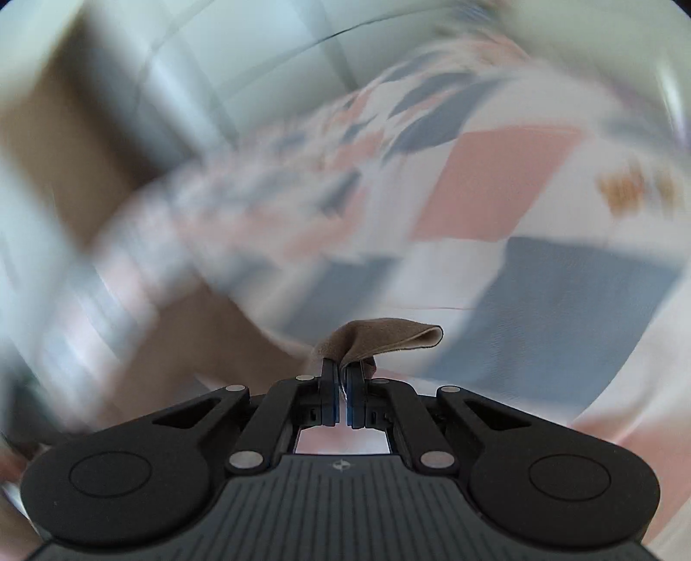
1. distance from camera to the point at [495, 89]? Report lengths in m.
0.288 meters
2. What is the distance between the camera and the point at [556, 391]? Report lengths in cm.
17.9 centimeters
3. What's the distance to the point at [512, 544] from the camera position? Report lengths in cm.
3.2 centimeters
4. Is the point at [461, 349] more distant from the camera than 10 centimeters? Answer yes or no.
Yes
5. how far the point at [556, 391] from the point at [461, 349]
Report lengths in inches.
3.4 inches
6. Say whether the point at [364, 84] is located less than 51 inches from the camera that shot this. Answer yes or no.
No
